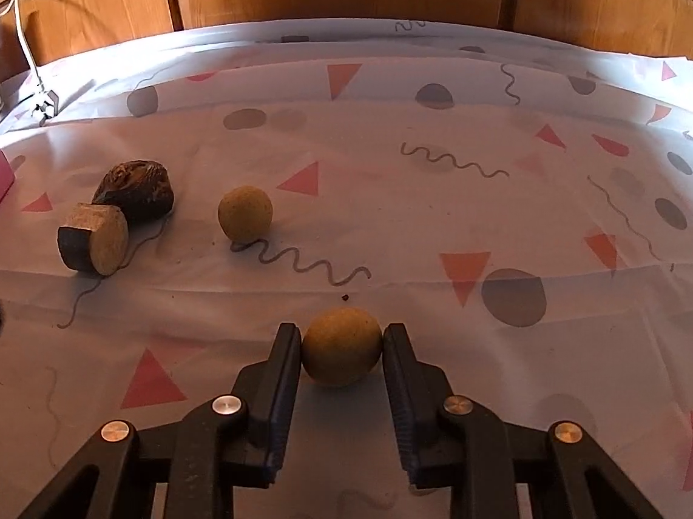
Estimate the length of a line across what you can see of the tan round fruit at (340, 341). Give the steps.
True size: about 2.6 cm
Edge pixels: (339, 307), (343, 386)
Apparent size = sqrt((343 - 339)^2 + (386 - 307)^2) = 79 px
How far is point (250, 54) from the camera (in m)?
0.34
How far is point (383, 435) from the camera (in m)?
0.11
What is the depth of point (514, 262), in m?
0.16
